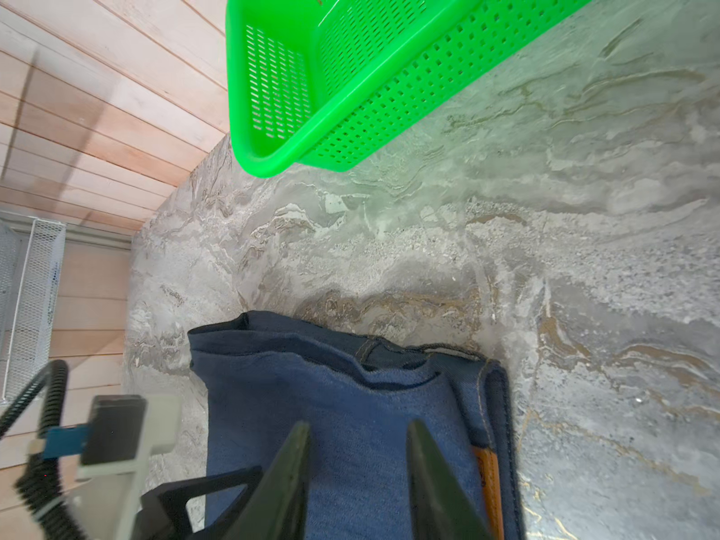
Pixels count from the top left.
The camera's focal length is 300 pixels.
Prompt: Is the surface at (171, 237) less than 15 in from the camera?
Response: No

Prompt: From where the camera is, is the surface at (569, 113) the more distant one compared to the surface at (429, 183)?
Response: No

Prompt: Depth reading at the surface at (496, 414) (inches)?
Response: 8 in

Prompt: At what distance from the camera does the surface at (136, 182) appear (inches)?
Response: 24 in

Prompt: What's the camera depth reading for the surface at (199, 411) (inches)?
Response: 17 in

